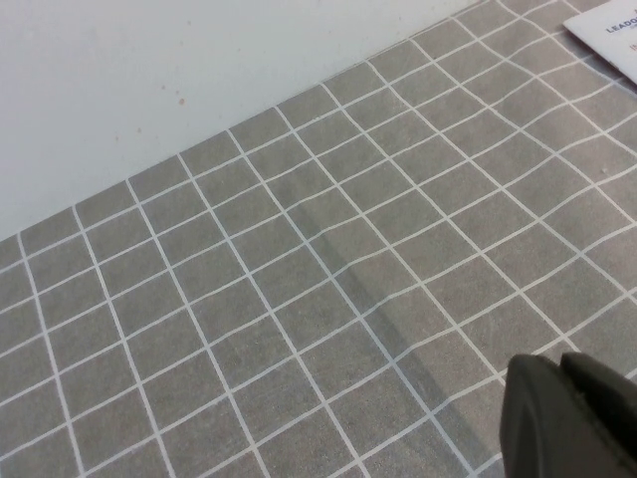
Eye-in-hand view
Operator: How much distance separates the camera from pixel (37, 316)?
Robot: Approximately 46.0 centimetres.
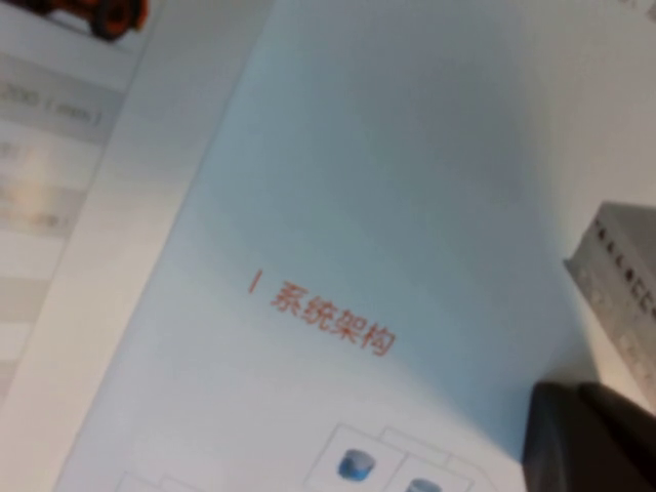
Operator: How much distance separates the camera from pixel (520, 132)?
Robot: Approximately 10.6 centimetres.
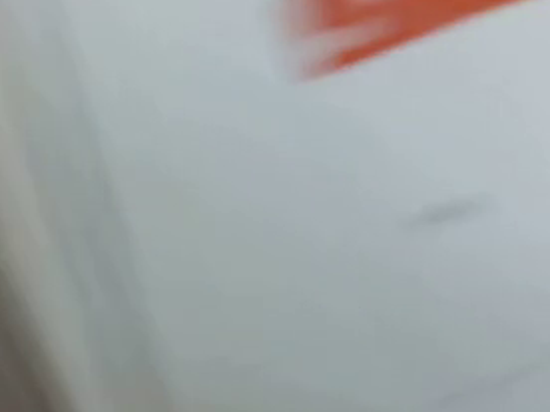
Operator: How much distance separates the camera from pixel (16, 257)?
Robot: Approximately 22.3 centimetres.
